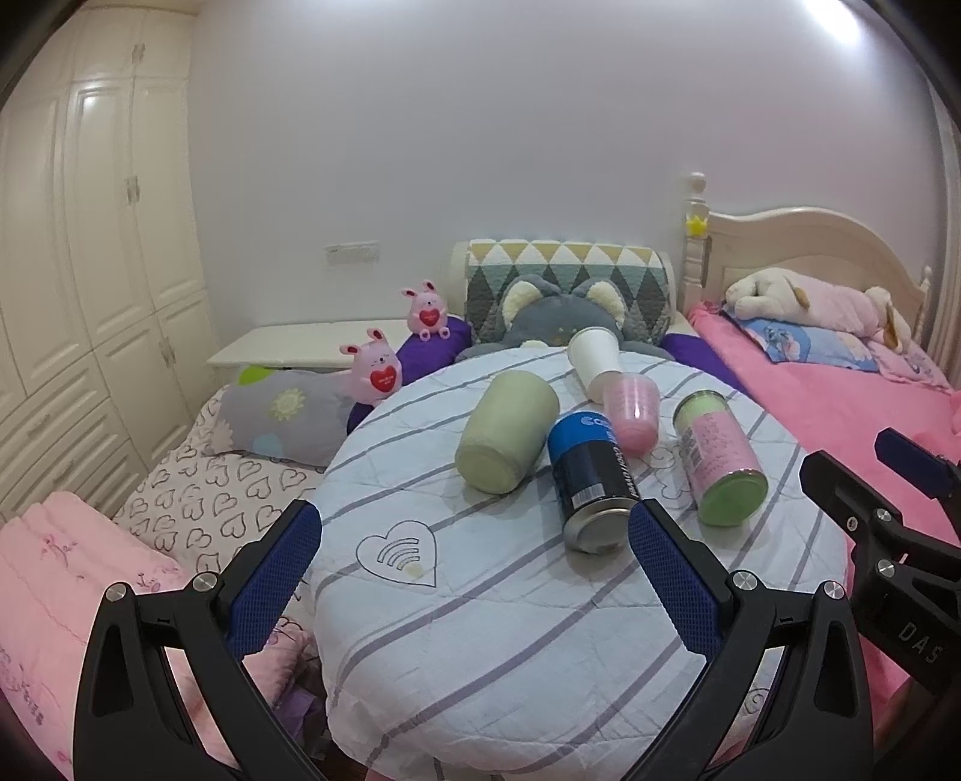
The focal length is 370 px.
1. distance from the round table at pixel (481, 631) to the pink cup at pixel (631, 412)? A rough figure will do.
About 24 cm
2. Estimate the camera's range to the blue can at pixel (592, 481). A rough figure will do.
About 25 cm
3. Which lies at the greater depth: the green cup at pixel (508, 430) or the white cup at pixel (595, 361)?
The white cup
